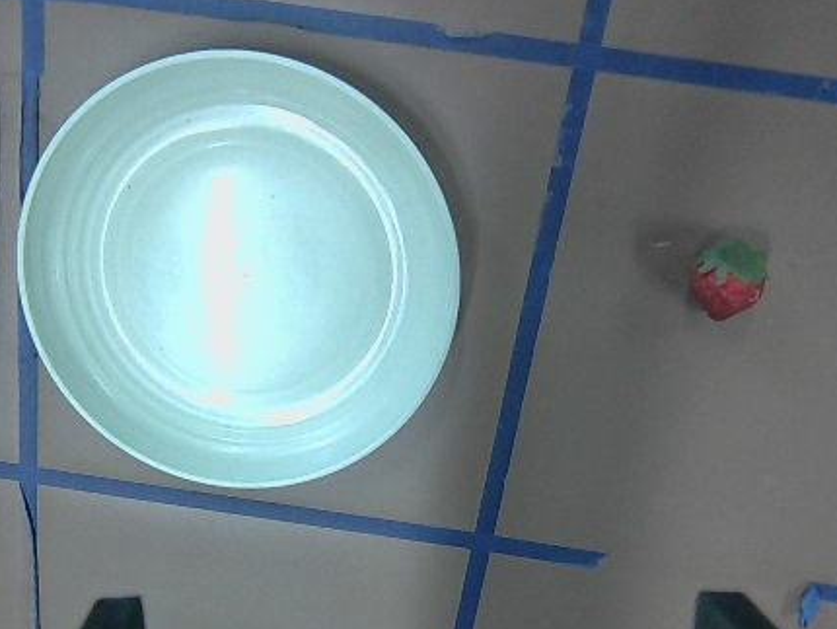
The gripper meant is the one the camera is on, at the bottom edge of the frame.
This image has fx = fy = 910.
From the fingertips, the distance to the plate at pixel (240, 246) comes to 11 in.
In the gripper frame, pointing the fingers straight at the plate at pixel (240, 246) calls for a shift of 3 in to the left and 2 in up.
